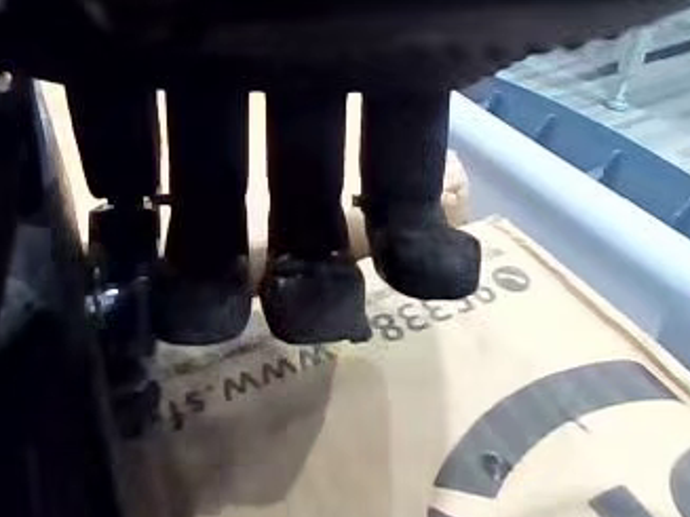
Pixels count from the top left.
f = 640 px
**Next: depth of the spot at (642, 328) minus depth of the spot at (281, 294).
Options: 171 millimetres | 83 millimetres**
83 millimetres

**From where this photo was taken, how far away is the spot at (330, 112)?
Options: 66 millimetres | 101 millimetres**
101 millimetres

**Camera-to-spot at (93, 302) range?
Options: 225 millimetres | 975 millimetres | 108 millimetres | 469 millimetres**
108 millimetres

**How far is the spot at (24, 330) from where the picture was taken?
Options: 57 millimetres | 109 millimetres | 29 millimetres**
109 millimetres

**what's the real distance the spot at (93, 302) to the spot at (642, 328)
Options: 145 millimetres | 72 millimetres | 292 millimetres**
145 millimetres

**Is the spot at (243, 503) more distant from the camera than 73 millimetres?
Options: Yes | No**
Yes

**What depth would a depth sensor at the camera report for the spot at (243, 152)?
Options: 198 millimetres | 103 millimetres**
103 millimetres

